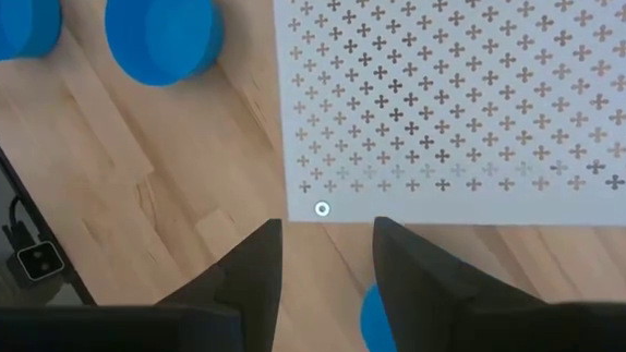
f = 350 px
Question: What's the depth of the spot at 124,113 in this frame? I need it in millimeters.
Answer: 399 millimeters or so.

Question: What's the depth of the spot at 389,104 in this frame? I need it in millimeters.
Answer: 199 millimeters or so.

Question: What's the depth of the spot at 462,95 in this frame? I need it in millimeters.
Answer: 191 millimeters or so.

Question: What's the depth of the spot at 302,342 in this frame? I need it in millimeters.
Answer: 392 millimeters or so.

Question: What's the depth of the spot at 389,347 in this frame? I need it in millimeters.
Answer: 340 millimeters or so.

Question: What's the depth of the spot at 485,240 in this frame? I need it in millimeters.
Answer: 329 millimeters or so.

